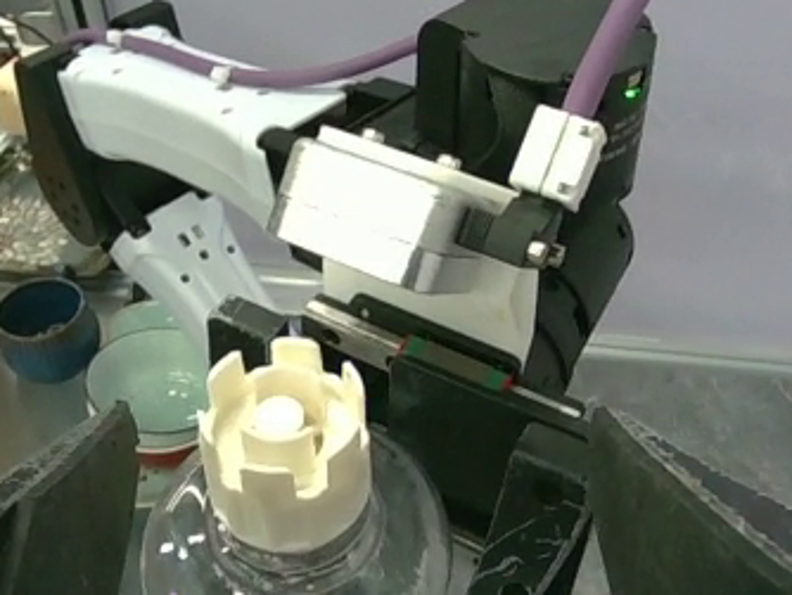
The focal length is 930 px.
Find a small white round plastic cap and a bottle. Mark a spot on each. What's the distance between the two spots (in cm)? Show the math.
Small white round plastic cap: at (288, 423), depth: about 16.4 cm
Bottle: at (297, 551), depth: about 16.9 cm
Gap across the image: about 2.4 cm
Depth gap = 16.9 - 16.4 = 0.5 cm
Straight-line distance = sqrt(gap across the image^2 + depth gap^2) = sqrt(2.4^2 + 0.5^2) = 2.5 cm
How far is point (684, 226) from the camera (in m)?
0.79
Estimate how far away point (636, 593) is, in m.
0.12
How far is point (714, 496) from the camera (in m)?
0.10
